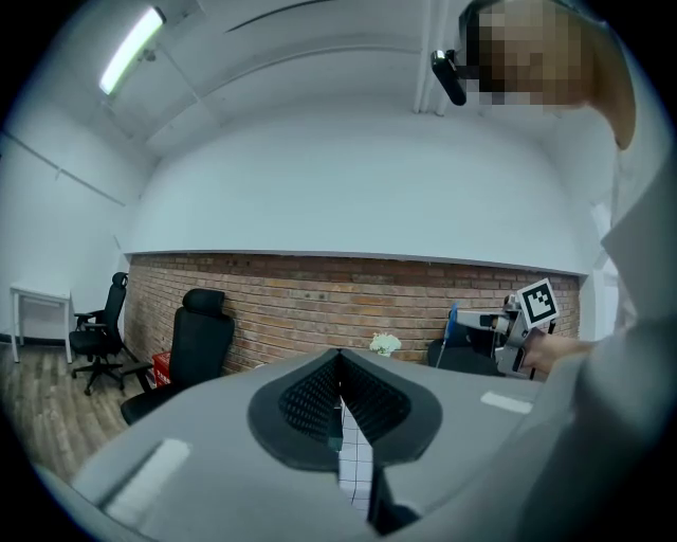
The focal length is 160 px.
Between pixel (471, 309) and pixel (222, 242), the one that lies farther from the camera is pixel (222, 242).
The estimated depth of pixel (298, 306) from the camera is 88.8 centimetres.
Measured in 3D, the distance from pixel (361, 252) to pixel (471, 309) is 73.8 centimetres.
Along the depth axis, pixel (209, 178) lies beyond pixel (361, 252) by 28.1 centimetres.
